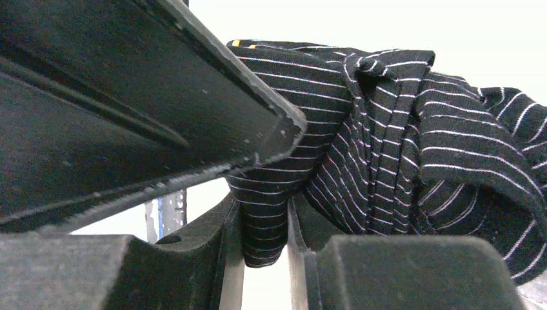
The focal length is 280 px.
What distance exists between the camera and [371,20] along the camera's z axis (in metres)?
0.113

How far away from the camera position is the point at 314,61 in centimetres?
9.7

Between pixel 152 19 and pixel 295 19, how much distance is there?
0.106 metres

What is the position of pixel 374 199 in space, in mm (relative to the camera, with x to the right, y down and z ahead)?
(33, 16, 97)

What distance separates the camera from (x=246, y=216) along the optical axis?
0.312 ft

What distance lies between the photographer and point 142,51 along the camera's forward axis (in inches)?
2.12

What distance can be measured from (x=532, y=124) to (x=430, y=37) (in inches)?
1.73

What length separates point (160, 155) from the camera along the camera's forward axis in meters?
0.065

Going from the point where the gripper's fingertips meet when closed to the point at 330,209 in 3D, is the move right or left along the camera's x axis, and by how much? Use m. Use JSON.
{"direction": "right", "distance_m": 0.026}

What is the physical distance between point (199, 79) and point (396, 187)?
2.71 inches

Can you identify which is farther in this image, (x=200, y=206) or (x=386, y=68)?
(x=200, y=206)

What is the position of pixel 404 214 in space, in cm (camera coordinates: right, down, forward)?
(4.0, 2.0, 9.0)

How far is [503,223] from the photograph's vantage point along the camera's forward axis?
0.073 metres

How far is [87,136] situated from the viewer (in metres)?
0.055

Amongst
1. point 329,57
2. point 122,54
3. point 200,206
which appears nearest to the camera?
point 122,54

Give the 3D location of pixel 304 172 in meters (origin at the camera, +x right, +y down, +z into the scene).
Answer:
(0.010, 0.007, 0.108)

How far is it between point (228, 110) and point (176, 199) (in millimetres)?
262

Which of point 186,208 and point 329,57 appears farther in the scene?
point 186,208

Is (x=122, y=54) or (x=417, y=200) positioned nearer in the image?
(x=122, y=54)

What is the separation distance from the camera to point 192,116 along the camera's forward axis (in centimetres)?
6.4

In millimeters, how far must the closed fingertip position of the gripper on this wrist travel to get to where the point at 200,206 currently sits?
135

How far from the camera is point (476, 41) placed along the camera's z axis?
88mm

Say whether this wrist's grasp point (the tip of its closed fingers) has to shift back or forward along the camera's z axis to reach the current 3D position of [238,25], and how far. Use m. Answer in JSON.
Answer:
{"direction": "forward", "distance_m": 0.030}

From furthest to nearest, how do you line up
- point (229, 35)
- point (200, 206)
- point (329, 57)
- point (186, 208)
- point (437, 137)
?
point (186, 208)
point (200, 206)
point (229, 35)
point (329, 57)
point (437, 137)

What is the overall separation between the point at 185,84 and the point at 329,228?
5.6cm

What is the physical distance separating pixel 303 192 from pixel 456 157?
61 millimetres

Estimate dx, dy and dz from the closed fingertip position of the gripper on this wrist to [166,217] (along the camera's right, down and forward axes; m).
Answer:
(-0.130, 0.058, 0.186)
